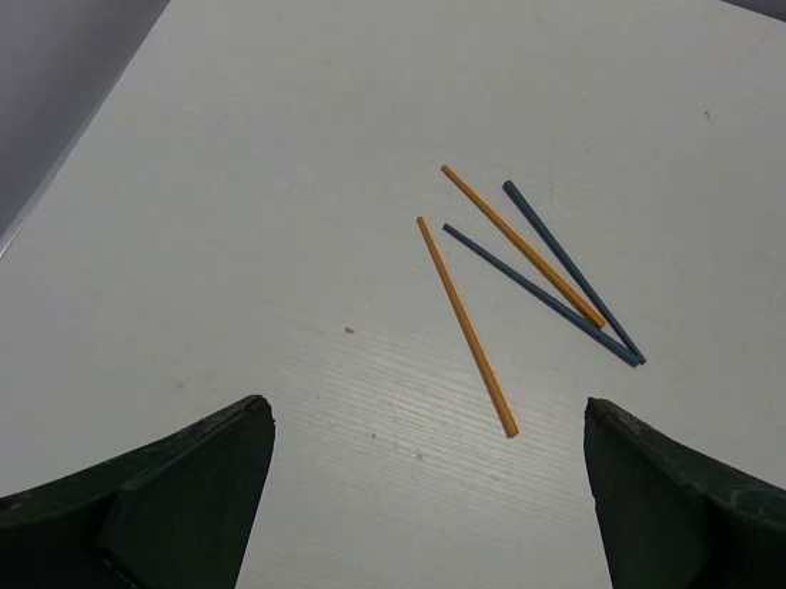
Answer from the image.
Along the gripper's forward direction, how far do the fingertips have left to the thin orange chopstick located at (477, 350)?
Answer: 17.9 cm more.
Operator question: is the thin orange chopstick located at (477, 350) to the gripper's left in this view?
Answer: No.
